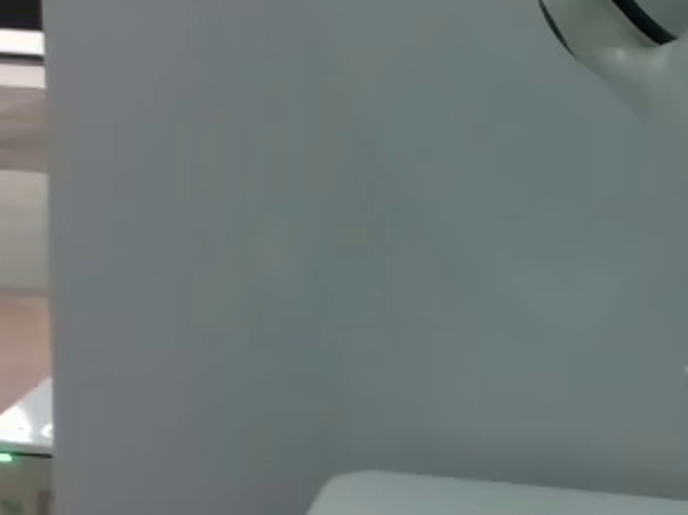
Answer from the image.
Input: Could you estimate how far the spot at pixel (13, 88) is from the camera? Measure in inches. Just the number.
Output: 270.3
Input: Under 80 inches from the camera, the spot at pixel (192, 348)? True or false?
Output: true
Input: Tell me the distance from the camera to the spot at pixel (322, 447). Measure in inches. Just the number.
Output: 32.6
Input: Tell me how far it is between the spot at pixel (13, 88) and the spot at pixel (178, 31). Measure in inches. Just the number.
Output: 247.1
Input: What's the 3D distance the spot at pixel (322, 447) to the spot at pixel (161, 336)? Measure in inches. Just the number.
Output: 4.4
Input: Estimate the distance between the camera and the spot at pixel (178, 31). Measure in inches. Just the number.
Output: 30.9
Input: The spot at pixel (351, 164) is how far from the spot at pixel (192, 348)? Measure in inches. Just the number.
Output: 5.7
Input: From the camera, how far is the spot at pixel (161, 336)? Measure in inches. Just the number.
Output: 32.7
